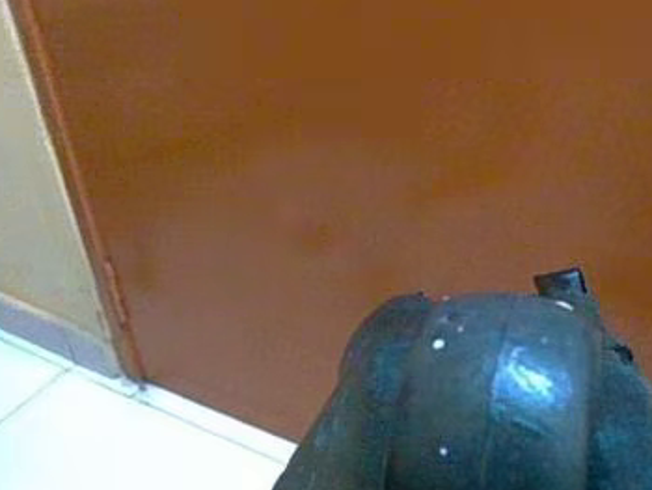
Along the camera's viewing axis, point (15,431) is 1129 millimeters out.
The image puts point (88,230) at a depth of 1050 millimeters.
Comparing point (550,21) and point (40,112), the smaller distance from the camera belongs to point (550,21).
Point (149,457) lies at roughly 1066 millimeters from the camera.
